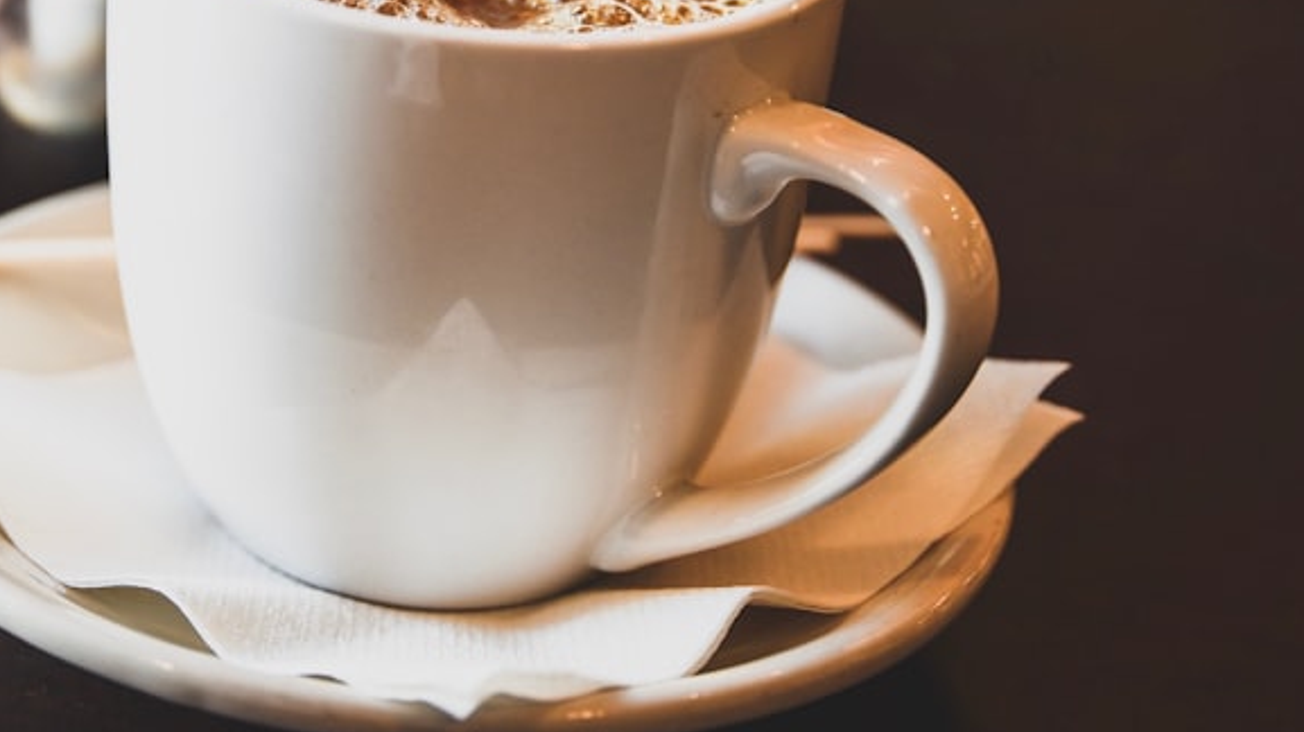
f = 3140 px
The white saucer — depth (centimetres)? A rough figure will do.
Somewhere near 36 cm.
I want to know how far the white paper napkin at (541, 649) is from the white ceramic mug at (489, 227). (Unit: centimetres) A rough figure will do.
Roughly 5 cm in a straight line.
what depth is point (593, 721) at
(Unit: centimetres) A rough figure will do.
The depth is 35 cm.
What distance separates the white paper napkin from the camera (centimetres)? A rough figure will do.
Its depth is about 38 cm.
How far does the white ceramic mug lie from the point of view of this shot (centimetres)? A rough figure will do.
It's about 36 cm away.
